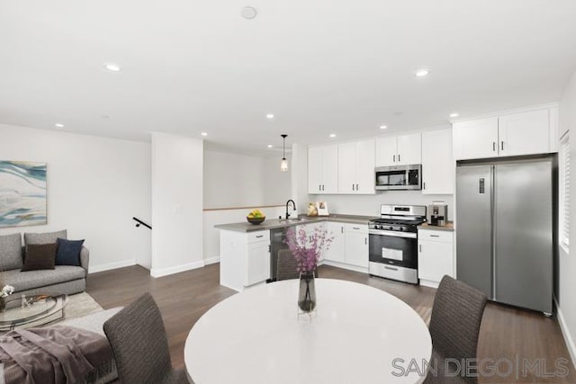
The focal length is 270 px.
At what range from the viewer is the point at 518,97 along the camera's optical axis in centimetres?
297

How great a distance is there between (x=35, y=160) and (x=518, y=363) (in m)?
6.61

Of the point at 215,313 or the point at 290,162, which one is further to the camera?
the point at 290,162

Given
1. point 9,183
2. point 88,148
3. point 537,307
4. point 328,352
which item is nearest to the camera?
point 328,352

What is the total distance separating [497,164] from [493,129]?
0.49 metres

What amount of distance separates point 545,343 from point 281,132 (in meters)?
4.14

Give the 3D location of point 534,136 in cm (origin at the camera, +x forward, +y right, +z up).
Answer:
(332, 299, 68)

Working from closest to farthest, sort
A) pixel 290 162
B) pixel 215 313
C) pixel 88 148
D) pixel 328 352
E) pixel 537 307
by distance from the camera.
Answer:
1. pixel 328 352
2. pixel 215 313
3. pixel 537 307
4. pixel 88 148
5. pixel 290 162

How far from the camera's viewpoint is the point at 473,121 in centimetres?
377

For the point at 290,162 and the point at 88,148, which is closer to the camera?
the point at 88,148

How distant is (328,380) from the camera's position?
992mm

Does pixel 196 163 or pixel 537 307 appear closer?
pixel 537 307

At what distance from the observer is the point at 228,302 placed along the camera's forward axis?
66.6 inches

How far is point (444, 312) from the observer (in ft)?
5.42

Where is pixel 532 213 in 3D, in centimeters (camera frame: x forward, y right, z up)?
(321, 286, -25)

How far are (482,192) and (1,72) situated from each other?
5189mm

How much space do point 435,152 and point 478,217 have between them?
1.27 meters

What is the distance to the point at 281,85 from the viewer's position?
263 cm

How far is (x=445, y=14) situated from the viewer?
1.58m

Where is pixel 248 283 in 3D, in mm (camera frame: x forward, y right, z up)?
(3918, -561, -1315)

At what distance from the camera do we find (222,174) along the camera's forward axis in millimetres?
7102

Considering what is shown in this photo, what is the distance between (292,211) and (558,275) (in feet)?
14.8

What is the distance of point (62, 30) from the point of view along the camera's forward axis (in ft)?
5.68
